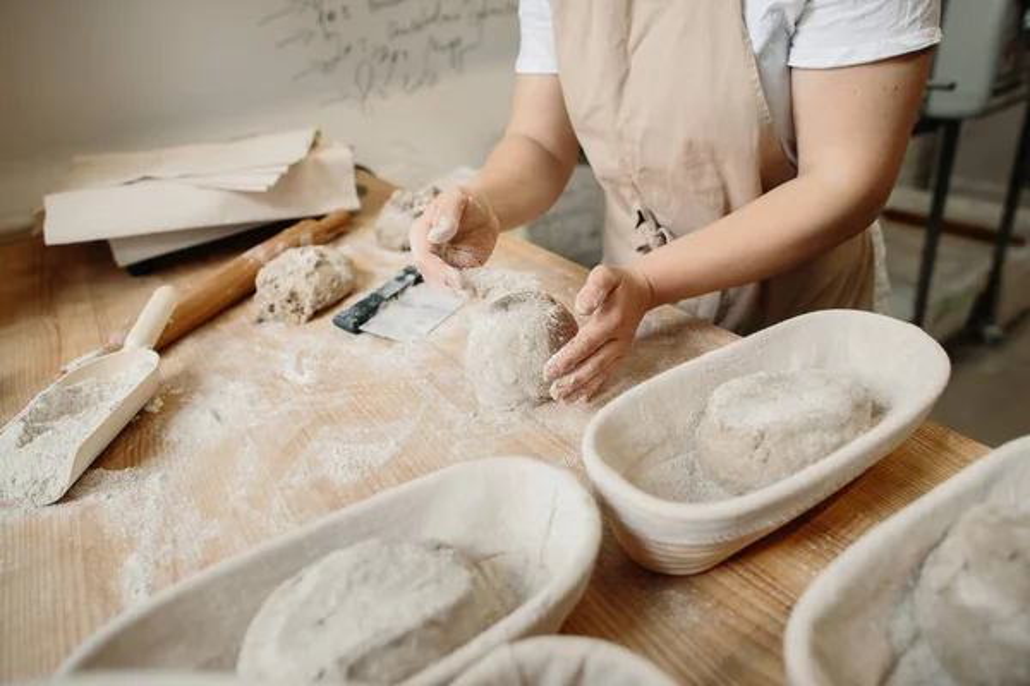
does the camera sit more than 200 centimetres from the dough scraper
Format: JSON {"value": false}
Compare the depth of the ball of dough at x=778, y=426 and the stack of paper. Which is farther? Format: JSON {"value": "stack of paper"}
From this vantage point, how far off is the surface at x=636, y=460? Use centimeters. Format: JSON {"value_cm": 59.8}
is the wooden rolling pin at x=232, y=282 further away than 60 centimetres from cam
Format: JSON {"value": true}
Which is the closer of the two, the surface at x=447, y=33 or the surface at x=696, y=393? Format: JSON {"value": "surface at x=696, y=393"}
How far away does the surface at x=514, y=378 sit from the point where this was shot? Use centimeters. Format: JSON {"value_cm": 70.4}
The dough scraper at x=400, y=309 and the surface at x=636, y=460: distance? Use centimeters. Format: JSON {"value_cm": 36.4}
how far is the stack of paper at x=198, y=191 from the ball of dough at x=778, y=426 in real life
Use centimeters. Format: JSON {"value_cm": 71.8}
